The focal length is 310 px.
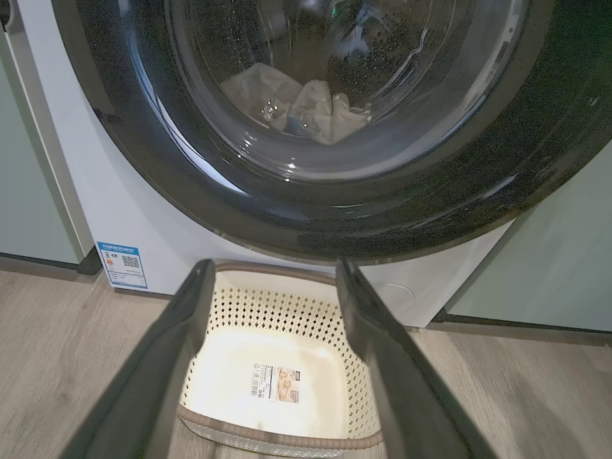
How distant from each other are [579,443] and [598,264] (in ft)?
1.01

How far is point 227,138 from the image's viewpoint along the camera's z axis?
36.1cm

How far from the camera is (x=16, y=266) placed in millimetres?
583

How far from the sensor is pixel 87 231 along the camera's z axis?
0.49 m

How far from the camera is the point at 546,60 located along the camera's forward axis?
0.27 m

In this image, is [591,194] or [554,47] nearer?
[554,47]

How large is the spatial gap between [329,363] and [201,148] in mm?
411

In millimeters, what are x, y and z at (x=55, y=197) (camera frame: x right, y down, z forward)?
(-359, -46, 410)

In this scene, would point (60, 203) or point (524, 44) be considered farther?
point (60, 203)

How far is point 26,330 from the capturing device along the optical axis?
19.64 inches

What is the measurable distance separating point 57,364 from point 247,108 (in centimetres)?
51.1

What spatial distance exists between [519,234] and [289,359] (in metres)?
0.39

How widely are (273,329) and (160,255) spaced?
23.4 cm

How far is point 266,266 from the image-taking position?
48.7cm

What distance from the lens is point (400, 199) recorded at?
0.36m

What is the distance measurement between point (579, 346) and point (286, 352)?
642mm

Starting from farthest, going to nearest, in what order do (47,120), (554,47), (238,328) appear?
(238,328) → (47,120) → (554,47)

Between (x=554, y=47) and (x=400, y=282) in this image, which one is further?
(x=400, y=282)

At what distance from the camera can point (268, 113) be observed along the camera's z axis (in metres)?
0.43

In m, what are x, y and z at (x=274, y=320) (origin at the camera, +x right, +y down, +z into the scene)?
(-0.057, 0.161, 0.552)

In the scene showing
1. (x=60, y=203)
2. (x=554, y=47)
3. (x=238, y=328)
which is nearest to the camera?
(x=554, y=47)

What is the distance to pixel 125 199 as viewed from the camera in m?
0.41

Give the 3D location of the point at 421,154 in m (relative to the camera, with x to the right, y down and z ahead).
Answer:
(0.124, -0.081, 0.351)
